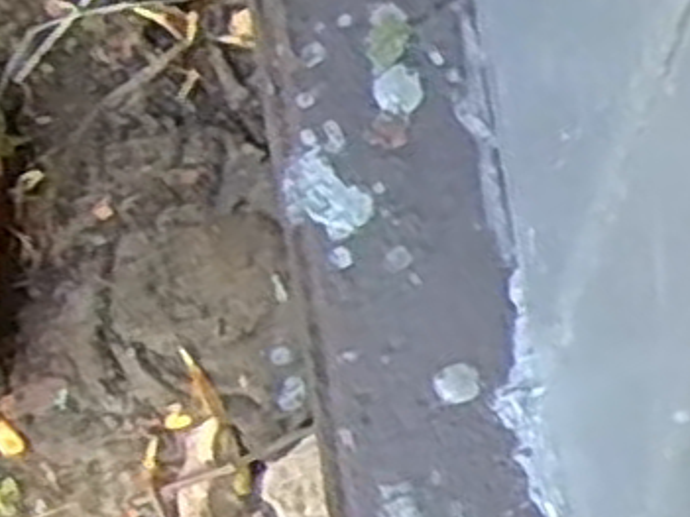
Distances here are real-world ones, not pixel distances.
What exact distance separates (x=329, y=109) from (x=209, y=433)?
18.7 cm

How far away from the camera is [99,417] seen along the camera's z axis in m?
0.501

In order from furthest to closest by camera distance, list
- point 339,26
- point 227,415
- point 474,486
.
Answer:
point 227,415
point 339,26
point 474,486

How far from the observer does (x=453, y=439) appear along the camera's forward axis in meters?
0.314

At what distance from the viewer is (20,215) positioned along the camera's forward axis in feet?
1.736

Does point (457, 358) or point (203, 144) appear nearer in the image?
point (457, 358)

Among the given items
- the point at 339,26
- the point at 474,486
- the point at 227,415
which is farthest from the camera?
the point at 227,415

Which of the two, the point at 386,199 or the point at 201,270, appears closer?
the point at 386,199

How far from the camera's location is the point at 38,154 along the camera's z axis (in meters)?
0.535

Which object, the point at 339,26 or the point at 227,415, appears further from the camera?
the point at 227,415

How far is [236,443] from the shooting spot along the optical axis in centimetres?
48.9

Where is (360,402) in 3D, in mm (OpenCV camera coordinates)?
(4, 34, 319)

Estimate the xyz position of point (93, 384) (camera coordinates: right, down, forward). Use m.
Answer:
(-0.092, 0.046, 0.501)

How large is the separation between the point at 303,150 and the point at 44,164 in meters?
0.220

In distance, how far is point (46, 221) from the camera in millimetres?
524

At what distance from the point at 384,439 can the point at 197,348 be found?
182mm

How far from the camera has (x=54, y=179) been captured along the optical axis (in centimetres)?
52.5

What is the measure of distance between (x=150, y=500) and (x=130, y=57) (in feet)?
0.564

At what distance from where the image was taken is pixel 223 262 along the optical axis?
48.4 cm

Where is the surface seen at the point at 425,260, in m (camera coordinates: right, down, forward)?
(0.019, 0.000, 0.326)

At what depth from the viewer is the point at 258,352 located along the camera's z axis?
48.2 centimetres

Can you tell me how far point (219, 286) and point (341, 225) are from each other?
0.535 feet

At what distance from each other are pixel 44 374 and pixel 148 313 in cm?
5.1
